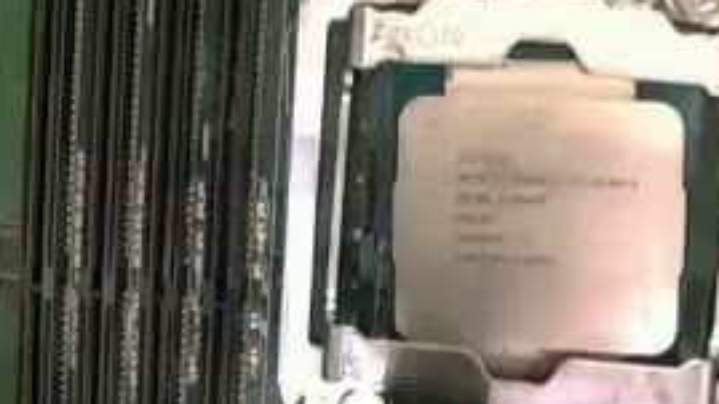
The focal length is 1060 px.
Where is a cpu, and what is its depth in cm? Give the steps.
Location: (541, 218)
Opposite edges: (394, 211), (685, 211)
Span in pixels = 685 − 394 = 291 px
Actual span ≈ 4.4 cm
Depth = focal length × actual span ÷ span in pixels = 1060 × 4.4 ÷ 291 = 16.0 cm
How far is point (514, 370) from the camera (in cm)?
16.5
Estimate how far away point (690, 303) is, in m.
0.166
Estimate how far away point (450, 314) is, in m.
0.166
